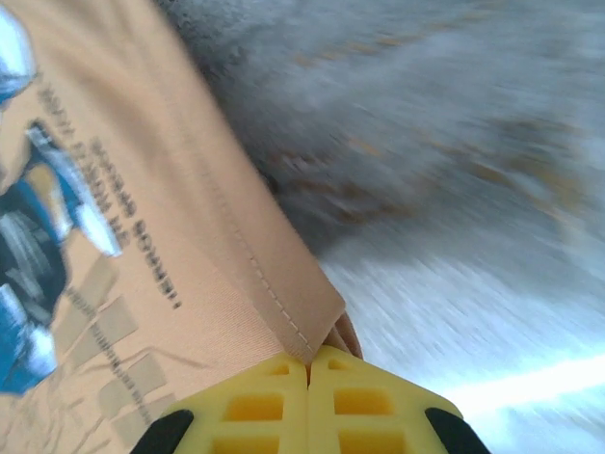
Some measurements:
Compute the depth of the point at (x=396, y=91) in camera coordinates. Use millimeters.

Somewhere near 109 mm.

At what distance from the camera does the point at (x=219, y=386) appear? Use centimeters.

Estimated at 7.3 cm.

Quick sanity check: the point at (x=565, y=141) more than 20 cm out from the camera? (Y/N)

N.

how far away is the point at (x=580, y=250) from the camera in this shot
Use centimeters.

I'd estimate 9.9 cm.

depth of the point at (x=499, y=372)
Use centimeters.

Roughly 11.6 cm from the viewpoint.

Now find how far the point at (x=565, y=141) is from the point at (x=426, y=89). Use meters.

About 0.038 m, straight-line.

